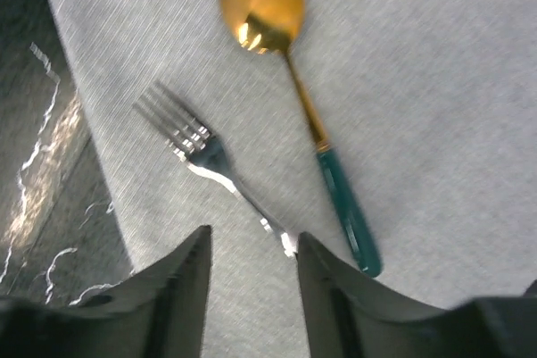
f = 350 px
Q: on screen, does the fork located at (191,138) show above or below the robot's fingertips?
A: above
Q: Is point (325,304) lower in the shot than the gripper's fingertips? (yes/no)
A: yes
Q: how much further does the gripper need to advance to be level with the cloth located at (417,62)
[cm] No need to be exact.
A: 9cm
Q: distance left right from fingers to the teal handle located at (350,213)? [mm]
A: right 56mm
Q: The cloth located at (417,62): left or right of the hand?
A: right
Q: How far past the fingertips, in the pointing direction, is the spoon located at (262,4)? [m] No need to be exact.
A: 0.10m
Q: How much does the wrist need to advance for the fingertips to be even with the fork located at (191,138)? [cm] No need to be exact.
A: 6cm
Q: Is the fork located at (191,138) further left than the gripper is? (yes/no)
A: yes
